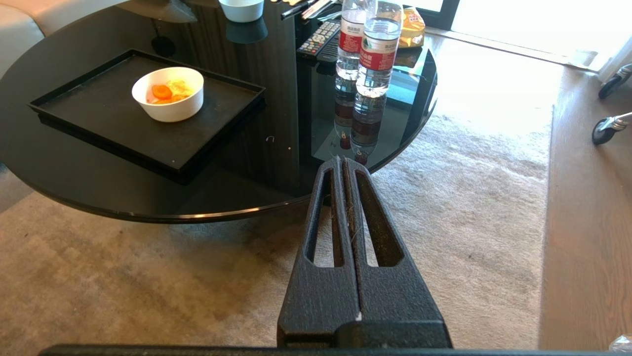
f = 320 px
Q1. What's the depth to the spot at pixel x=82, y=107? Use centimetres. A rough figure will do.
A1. Looks like 58 cm.

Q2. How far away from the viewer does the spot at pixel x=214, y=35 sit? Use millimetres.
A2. I'd say 782 mm.

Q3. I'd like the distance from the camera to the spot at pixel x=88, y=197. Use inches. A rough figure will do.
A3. Maybe 18 in.

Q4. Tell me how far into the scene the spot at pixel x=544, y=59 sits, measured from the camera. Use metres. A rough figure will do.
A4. Somewhere near 1.55 m.

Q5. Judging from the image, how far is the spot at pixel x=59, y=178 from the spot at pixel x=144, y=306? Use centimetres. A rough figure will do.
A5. My estimate is 42 cm.

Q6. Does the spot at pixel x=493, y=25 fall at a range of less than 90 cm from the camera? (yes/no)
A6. No.

